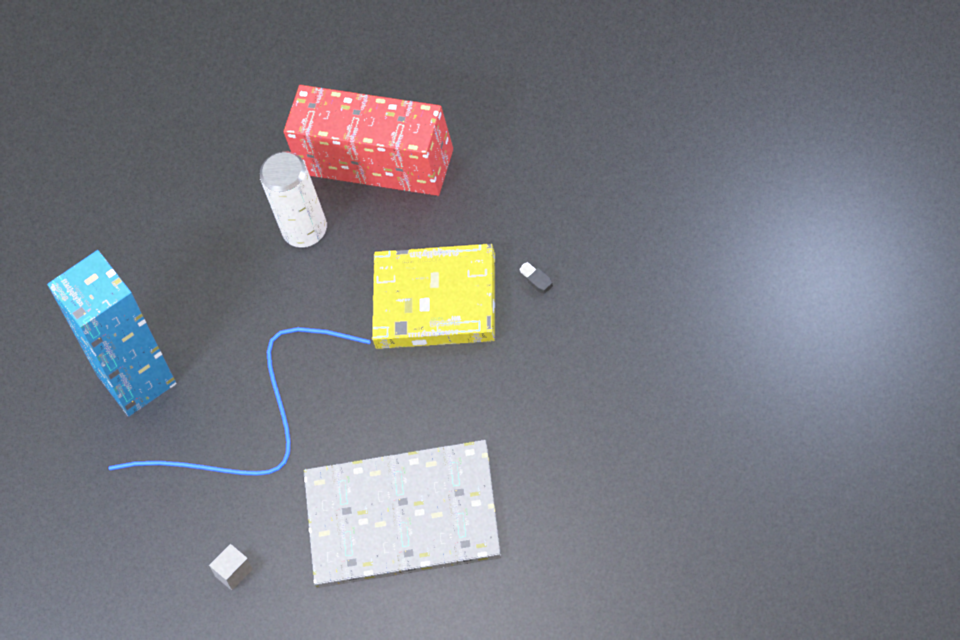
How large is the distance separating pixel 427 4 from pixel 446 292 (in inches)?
16.39

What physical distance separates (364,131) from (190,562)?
1.753 ft

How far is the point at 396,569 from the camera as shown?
11.090 feet

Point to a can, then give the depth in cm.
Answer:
[293, 199], 351.3 cm

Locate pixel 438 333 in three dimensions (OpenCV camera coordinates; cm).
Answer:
(-4.7, 1.5, 350.0)

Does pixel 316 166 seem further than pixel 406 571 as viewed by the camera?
Yes

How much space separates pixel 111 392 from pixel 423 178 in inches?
17.11

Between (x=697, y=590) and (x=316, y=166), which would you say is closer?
(x=697, y=590)

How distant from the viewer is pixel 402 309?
11.556 ft

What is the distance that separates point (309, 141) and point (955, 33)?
0.763 metres

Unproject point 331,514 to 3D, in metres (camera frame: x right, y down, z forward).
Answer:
(-0.164, 0.214, 3.424)

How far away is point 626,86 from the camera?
3651 mm

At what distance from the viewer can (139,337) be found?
3431 millimetres

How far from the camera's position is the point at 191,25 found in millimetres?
3785

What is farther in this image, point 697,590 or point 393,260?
point 393,260

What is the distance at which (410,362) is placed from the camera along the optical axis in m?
3.515

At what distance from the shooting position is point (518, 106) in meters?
3.660

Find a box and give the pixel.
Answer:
(434, 296)

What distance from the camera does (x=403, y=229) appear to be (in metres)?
3.601
